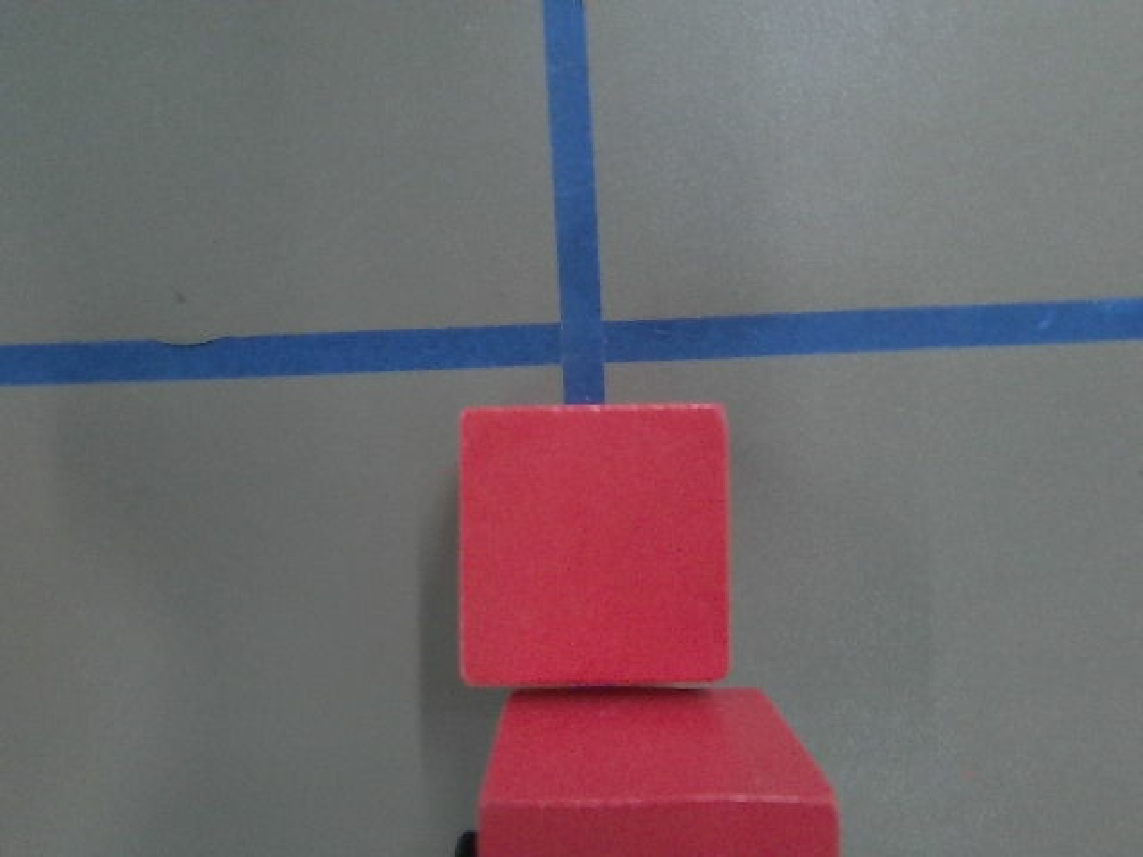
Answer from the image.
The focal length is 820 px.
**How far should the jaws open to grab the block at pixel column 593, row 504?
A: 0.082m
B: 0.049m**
B

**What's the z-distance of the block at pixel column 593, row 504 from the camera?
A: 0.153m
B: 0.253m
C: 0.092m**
A

